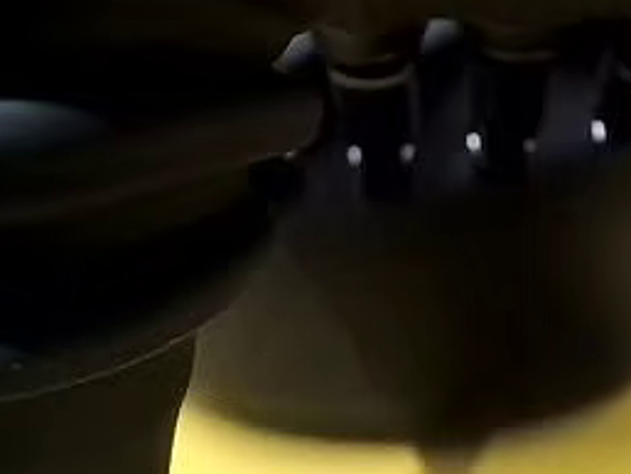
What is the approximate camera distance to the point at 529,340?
0.447ft

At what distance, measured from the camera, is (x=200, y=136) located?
5.5 cm

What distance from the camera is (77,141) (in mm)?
49

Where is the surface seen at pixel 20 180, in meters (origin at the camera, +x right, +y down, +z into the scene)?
(-0.018, -0.003, 0.048)

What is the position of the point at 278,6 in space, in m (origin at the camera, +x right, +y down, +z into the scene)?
(-0.003, -0.017, 0.059)

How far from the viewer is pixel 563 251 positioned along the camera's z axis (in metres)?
0.13

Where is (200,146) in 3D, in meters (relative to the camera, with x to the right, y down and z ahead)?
(-0.008, -0.006, 0.055)

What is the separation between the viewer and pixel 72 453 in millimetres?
62

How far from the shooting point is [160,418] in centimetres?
6.8

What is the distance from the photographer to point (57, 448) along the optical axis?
6.1cm

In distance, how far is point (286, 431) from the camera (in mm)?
150

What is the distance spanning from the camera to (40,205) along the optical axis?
50 mm
